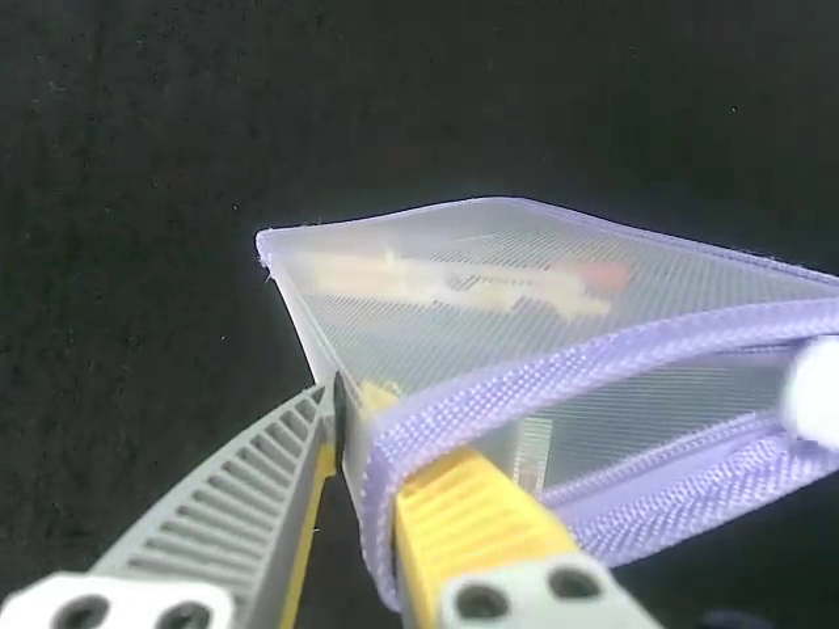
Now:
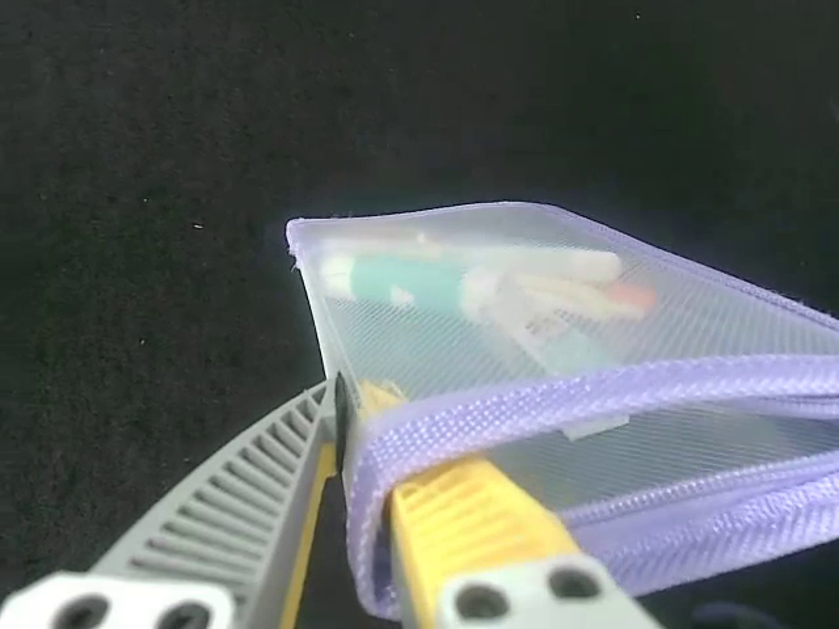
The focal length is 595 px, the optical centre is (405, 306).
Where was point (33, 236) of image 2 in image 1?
[136, 216]
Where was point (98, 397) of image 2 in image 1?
[172, 383]
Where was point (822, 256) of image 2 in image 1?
out of view
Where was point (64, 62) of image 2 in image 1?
[194, 54]
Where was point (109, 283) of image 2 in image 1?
[201, 274]
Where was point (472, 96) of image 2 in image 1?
[573, 151]
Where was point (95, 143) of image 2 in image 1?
[210, 137]
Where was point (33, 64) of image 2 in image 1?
[163, 50]
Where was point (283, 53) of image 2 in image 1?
[403, 81]
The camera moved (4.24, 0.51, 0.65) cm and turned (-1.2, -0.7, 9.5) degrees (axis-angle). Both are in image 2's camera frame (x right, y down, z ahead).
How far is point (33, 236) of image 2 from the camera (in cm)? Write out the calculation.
Match in image 1: (136, 216)
Lens distortion: small
Without the rotation = (136, 216) rotated by (1.2, 0.7, -9.5) degrees = (132, 249)
Shift in x = 132 - 33 = 99 px
Pixels from centre = 132 - 405 = -273 px
Depth = (focal length × move right - pixels from centre × move ahead) / shift = (595 × 4.24 - (-273) × 0.65) / 99 = (2522.8 - (-177.45)) / 99 = 2700.25 / 99 = 27.3 cm
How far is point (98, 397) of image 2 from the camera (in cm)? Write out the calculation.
Match in image 1: (172, 383)
Lens distortion: small
Without the rotation = (172, 383) rotated by (1.2, 0.7, -9.5) degrees = (196, 407)
Shift in x = 196 - 98 = 98 px
Pixels from centre = 196 - 405 = -209 px
Depth = (focal length × move right - pixels from centre × move ahead) / shift = (595 × 4.24 - (-209) × 0.65) / 98 = (2522.8 - (-135.85)) / 98 = 2658.65 / 98 = 27.1 cm
